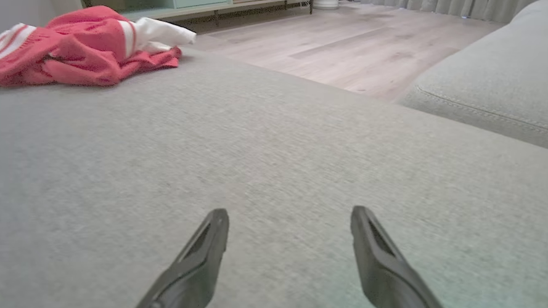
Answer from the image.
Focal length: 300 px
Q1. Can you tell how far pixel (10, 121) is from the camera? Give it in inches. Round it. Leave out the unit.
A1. 10

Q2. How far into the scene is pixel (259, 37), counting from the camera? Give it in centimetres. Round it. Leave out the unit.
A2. 218

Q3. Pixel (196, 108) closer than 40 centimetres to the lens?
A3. Yes

